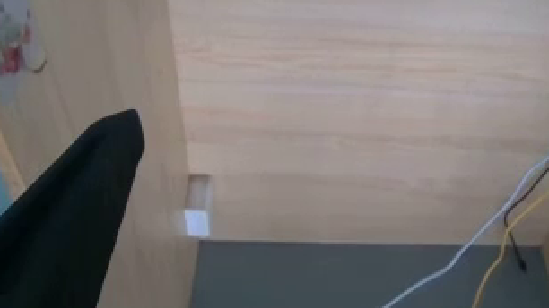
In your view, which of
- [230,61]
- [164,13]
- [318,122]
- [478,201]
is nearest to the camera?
[164,13]

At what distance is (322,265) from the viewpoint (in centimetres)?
116.8

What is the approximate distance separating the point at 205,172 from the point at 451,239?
0.528 metres

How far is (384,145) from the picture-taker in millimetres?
1007

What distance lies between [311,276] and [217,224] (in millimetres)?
209

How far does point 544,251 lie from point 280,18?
30.37 inches

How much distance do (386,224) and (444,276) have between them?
15.6 centimetres

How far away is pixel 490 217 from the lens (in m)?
1.144

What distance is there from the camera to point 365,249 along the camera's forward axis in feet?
3.902

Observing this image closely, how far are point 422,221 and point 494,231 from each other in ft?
0.518

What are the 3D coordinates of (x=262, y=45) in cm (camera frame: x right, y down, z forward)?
(-1.4, -15.4, 86.0)

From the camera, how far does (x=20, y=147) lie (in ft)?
1.341

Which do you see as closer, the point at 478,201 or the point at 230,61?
the point at 230,61

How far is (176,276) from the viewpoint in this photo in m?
0.982

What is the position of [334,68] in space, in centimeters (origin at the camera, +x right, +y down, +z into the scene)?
(9.4, -12.6, 89.0)

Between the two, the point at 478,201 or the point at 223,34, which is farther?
the point at 478,201

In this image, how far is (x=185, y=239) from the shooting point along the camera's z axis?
1041 mm

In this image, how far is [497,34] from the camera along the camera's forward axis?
2.757 ft

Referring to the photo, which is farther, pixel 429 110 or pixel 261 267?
pixel 261 267

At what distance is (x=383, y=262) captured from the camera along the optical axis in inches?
46.17

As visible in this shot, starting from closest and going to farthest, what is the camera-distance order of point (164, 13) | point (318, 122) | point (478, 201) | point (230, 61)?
point (164, 13) → point (230, 61) → point (318, 122) → point (478, 201)

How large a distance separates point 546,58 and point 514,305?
51.6cm

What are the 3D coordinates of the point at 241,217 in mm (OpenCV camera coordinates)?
(-60, 128, 1150)
